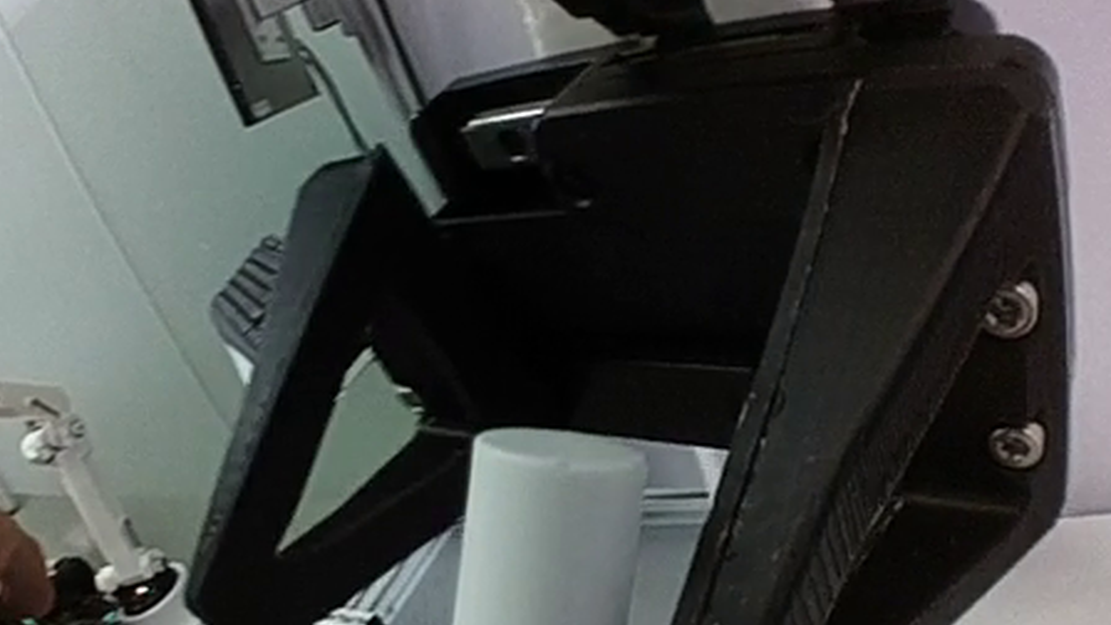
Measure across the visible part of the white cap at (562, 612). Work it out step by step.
Real size ≈ 1.5 cm
Endpoints: (458, 600), (625, 620)
Size in the image = √((625 - 458)² + (620 - 600)²) = 168 px
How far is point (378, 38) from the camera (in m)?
0.677
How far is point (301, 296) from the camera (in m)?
0.133
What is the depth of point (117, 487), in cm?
206.8
